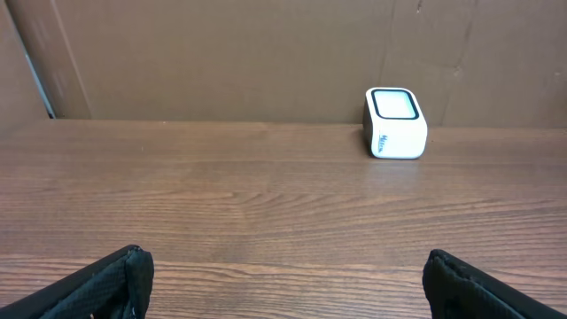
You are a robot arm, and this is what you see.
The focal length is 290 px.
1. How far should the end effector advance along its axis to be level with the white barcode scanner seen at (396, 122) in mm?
383 mm.
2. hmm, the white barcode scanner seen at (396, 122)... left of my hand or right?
Right.
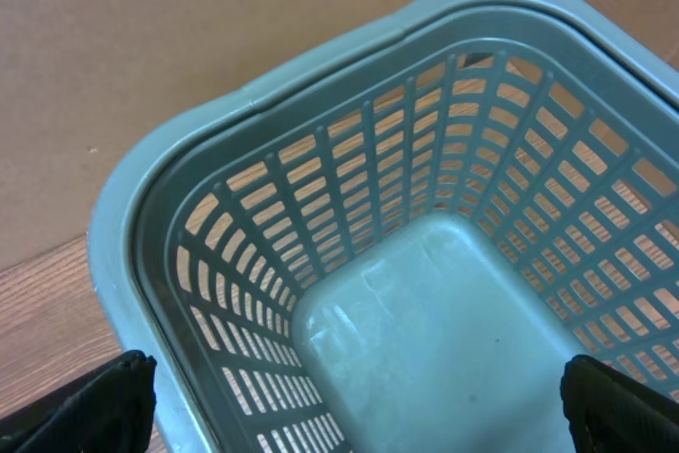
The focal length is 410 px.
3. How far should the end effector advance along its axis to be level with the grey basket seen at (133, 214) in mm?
101 mm.
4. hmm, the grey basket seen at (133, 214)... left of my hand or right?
Left.
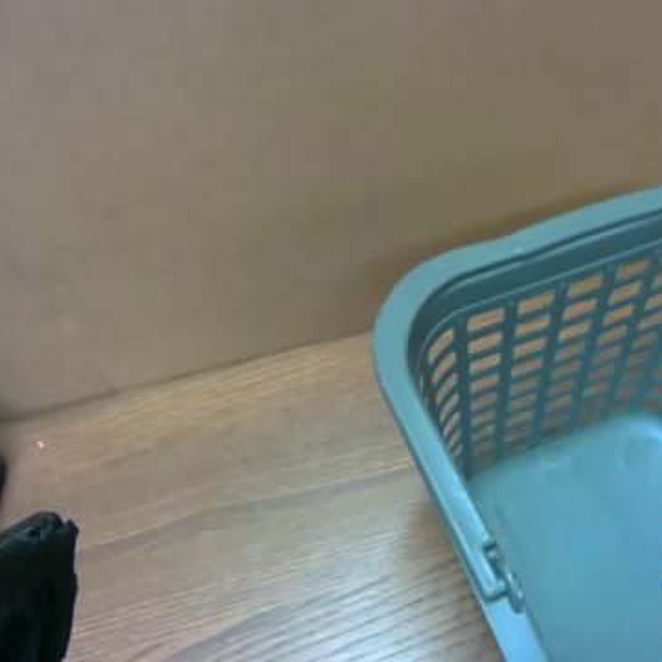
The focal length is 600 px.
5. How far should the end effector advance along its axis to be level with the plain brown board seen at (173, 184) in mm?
387 mm.
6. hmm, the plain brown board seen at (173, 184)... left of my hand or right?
Left.
